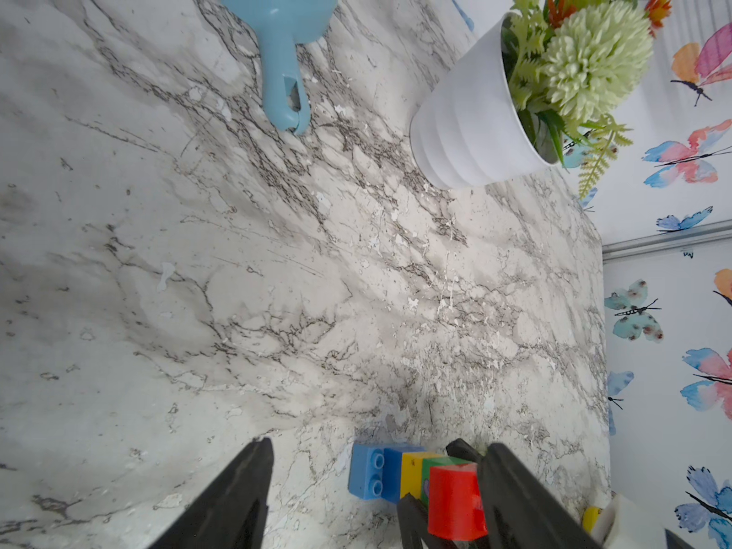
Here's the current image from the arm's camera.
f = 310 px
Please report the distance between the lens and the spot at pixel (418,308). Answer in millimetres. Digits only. 310
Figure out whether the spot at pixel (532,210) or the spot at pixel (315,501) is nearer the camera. spot at pixel (315,501)
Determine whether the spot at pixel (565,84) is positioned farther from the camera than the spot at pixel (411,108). No.
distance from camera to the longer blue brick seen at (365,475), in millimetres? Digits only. 219
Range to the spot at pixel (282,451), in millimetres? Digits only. 207
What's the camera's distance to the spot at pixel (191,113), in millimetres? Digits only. 203
